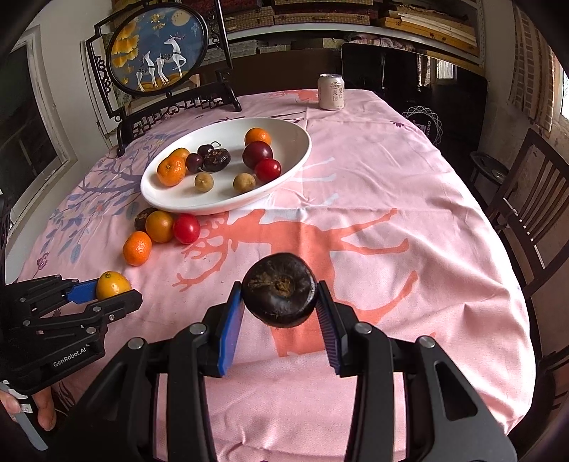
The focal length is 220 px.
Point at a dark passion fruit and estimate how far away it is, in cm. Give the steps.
Position in the image: (279, 286)
Endpoints: (254, 264), (308, 317)
Size in the image = √((308 − 254)² + (317 − 264)²) = 76 px
Real size ≈ 3.9 cm
Distance = focal length × real size / size in the image = 220 × 3.9 / 76 = 11.3 cm
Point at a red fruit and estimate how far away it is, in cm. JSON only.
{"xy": [186, 226], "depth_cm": 20.9}
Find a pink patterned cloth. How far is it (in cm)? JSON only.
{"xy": [382, 219], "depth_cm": 21.2}
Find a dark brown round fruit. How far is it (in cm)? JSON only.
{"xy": [141, 219], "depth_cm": 23.2}
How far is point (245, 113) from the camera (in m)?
0.490
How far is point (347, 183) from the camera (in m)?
0.256
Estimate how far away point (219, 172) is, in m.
0.299
